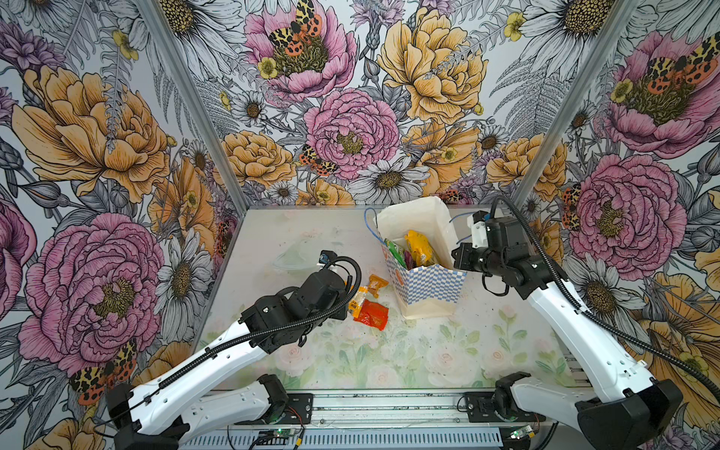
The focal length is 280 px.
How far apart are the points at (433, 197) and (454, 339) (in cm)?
44.1
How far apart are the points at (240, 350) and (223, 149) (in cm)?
84.3
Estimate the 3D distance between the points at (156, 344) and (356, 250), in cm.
65.7
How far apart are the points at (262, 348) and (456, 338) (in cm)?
63.3
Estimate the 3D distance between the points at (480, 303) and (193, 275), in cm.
94.3
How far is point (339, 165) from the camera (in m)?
1.109
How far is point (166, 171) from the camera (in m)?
0.791
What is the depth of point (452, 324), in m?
0.909
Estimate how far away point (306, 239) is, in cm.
111.0
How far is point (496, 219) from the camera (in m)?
0.603
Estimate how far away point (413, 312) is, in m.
0.891
